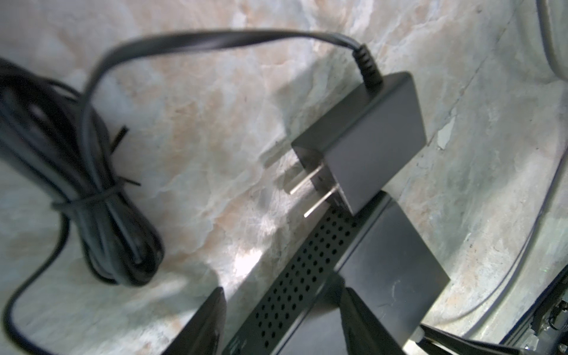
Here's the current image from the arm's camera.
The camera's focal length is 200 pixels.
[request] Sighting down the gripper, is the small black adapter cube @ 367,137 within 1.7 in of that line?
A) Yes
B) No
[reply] B
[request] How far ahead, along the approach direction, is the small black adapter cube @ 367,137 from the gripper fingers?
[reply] 1.4 cm
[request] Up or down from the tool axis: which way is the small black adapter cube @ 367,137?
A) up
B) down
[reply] A
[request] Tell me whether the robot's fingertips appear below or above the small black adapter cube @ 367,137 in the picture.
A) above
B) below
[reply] B
